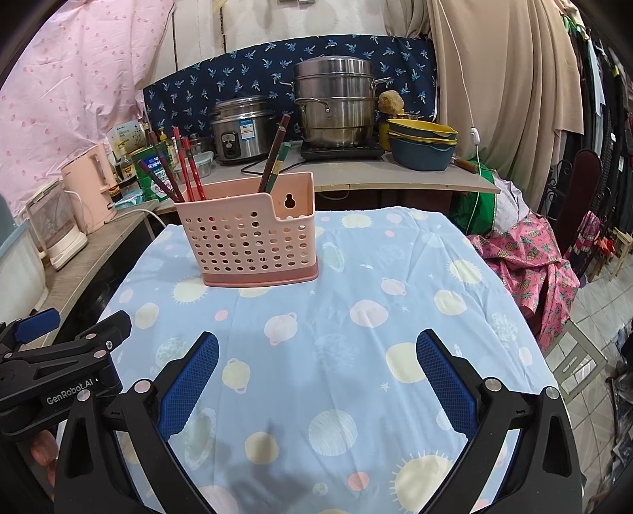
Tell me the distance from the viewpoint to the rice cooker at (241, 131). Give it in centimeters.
75.2 cm.

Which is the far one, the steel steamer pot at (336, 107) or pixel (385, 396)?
The steel steamer pot at (336, 107).

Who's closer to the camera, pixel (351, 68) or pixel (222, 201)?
Pixel (222, 201).

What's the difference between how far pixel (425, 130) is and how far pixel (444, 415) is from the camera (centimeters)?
38.8 cm.

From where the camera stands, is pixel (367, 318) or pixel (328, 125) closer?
Pixel (367, 318).

